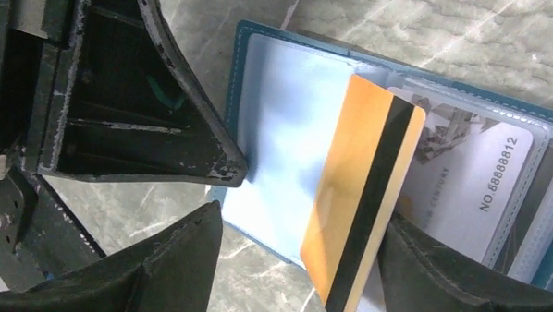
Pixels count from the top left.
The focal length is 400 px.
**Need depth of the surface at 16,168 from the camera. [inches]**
13.8 inches

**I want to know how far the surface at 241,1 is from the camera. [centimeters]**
19.6 centimeters

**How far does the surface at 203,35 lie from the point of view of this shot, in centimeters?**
21.3 centimeters

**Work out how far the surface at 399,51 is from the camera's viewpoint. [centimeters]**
15.5 centimeters

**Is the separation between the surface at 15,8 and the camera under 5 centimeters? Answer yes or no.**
no

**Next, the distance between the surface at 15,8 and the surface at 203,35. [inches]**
4.0 inches

